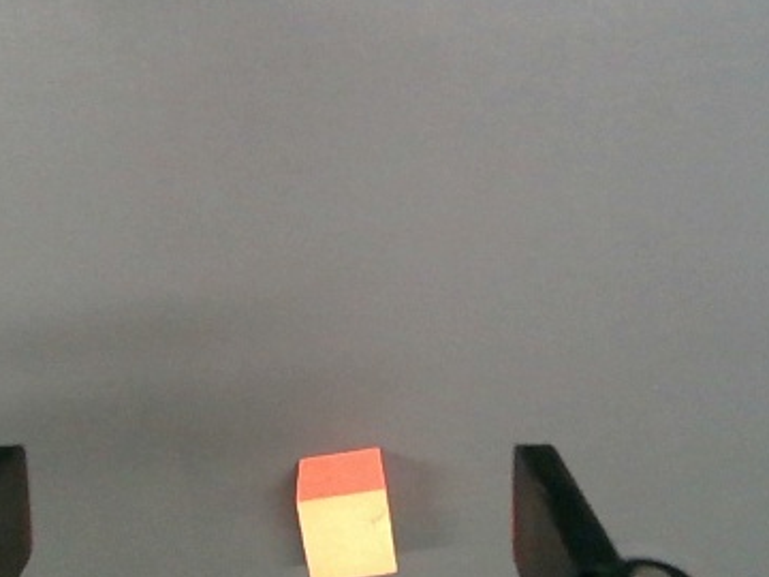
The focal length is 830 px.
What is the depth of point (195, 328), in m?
0.600
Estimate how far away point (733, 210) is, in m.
0.579
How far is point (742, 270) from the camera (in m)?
0.585
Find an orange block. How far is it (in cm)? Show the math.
Pixel: (342, 494)
Opposite edges: (301, 523), (388, 509)
Apparent size = √((388 − 301)² + (523 − 509)²) = 88 px
Physical size ≈ 6.0 cm
Distance from the camera = focal length × physical size ÷ apparent size = 830 × 6.0 ÷ 88 = 56.6 cm
